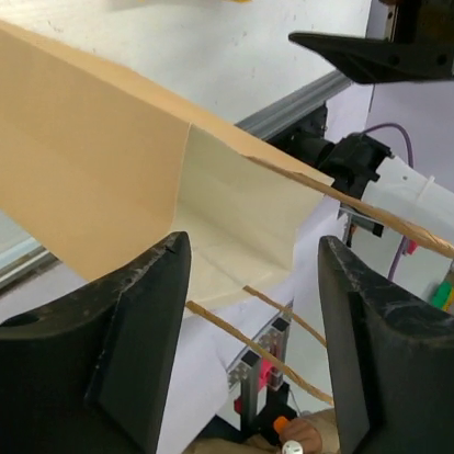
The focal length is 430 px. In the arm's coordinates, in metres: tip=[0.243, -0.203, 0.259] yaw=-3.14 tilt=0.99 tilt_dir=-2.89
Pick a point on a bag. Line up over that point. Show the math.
Bag: at (90, 162)
Spot straight below the gripper: (142, 188)
Error right in the image ≈ -0.003 m
Error up in the image ≈ 0.004 m
Image right, in the arm's axes = (cos(yaw), sin(yaw)) = (cos(-3.14), sin(-3.14)) = (-1.000, -0.002)
Image up, in the arm's axes = (-sin(yaw), cos(yaw)) = (0.002, -1.000)
Move = error right × image right + error up × image up = -0.003 × (-1.000, -0.002) + 0.004 × (0.002, -1.000) = (0.003, -0.004) m
Target = tip + move = (0.243, -0.203) + (0.003, -0.004) = (0.246, -0.207) m
Distance to move = √(0.003² + (-0.004)²) = 0.005 m
Lined up already (within 0.02 m)? 0.005 < 0.02, so yes
